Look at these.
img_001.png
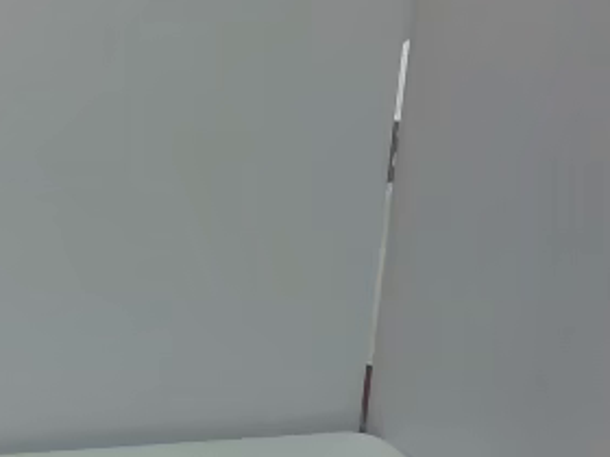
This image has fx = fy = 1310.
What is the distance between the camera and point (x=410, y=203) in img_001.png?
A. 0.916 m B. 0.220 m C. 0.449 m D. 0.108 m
A
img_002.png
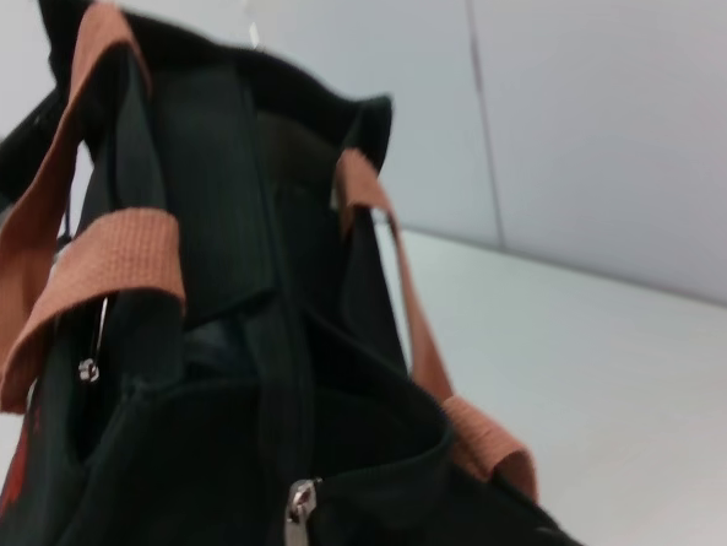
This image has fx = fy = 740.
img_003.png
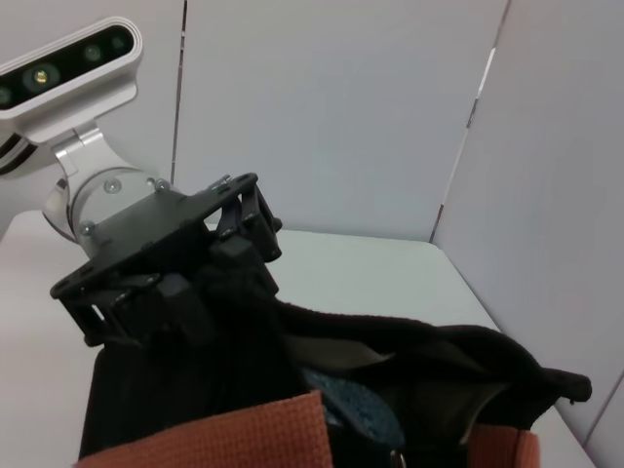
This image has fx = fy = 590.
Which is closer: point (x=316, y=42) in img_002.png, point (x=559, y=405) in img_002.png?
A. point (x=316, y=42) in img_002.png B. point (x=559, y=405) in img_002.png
B
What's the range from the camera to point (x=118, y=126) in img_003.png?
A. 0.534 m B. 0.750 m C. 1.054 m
B
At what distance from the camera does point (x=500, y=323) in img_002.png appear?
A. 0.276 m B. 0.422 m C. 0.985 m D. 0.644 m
D
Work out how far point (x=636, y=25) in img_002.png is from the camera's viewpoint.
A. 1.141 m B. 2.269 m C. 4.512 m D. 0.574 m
D
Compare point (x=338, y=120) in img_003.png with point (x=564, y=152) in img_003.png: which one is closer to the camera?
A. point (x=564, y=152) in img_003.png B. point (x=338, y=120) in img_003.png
A
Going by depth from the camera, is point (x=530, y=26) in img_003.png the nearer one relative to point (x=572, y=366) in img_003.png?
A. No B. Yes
A
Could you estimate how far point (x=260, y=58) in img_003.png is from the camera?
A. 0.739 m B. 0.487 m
A
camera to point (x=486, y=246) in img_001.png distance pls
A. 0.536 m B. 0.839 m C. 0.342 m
B
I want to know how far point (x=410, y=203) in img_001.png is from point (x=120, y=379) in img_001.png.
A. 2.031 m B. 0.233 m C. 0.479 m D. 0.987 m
B
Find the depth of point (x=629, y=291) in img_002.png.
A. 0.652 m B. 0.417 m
A
